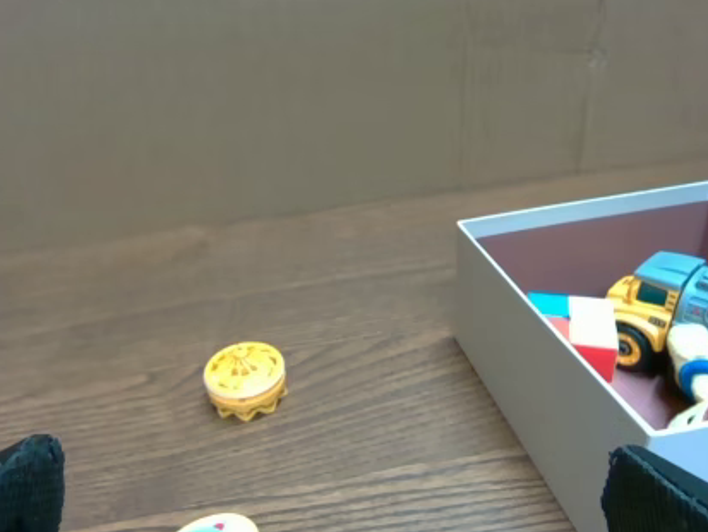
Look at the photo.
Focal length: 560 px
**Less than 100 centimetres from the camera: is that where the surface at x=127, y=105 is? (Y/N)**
Y

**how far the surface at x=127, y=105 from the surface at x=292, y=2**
~18 centimetres

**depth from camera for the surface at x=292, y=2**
~51 centimetres

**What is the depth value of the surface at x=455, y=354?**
~38 centimetres

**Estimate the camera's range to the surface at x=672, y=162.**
~67 centimetres

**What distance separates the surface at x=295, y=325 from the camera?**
~43 centimetres

